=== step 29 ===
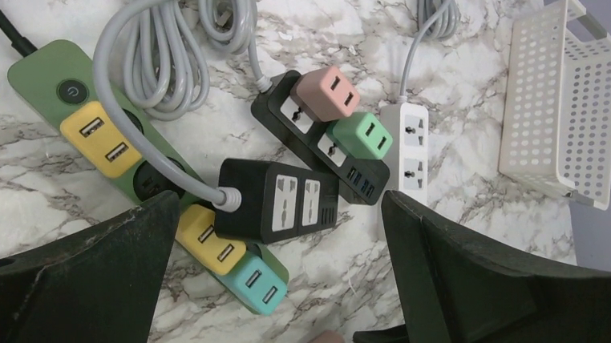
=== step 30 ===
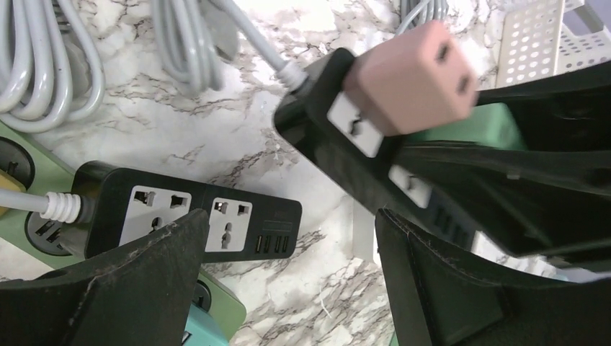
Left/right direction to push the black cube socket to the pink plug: right.
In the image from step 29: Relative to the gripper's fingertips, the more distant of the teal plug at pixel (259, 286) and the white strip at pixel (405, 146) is the white strip.
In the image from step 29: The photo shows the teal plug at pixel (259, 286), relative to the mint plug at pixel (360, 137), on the left.
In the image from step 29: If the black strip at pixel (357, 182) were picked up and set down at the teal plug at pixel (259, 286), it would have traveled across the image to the left.
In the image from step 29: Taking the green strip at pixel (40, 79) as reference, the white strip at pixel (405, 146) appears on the right side in the photo.
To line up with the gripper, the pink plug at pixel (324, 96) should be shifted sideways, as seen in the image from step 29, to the left.
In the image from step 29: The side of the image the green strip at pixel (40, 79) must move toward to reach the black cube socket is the right.
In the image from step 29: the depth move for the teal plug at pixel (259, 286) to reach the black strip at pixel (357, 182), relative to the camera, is farther
